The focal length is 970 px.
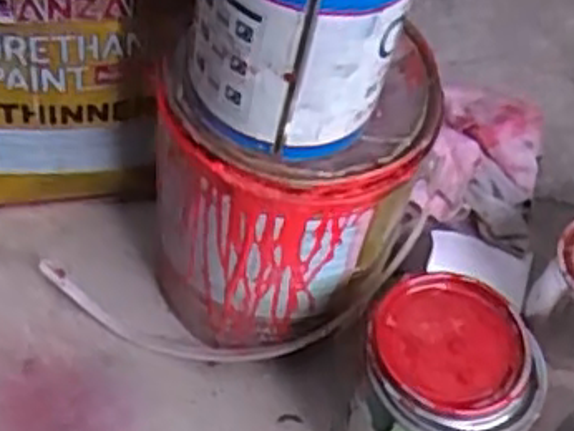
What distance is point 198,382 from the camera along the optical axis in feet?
2.148

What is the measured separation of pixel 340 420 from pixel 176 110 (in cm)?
24.9

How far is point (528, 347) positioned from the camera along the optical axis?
548 mm

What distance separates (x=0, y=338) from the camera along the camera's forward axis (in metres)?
0.640

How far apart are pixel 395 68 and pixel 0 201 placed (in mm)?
297

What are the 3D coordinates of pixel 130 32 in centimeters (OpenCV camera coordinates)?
(-8.9, -10.4, 56.5)

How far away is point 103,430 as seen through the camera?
0.617 m

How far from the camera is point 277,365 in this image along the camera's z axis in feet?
2.199

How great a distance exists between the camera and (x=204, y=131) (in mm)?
515

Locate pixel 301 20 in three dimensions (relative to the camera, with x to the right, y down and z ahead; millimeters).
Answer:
(6, -85, 435)

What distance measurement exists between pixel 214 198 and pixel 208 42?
0.301 ft

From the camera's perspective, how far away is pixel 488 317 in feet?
1.862

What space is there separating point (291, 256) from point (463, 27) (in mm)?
377

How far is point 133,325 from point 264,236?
16.6 centimetres

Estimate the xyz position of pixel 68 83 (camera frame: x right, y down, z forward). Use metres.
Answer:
(-0.132, -0.079, 0.594)

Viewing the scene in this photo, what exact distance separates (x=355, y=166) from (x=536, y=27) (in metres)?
0.397

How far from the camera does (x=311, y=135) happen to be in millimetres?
499

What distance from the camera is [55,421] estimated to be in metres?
0.625
